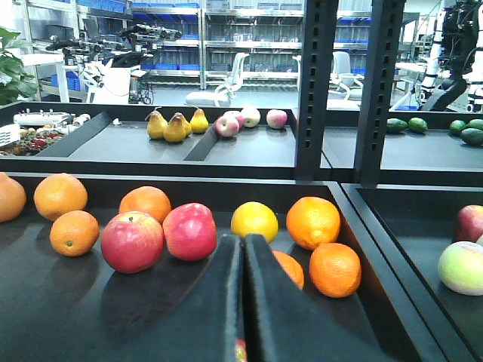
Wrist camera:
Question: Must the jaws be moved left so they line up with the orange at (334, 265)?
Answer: no

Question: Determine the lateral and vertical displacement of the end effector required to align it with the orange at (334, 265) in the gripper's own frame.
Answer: To line the gripper up with the orange at (334, 265) in its own frame, it should move 5.4 in right and 9.7 in down.

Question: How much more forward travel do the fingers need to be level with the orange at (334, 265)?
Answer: The gripper's remaining advance to be level with the orange at (334, 265) is 13.5 in.

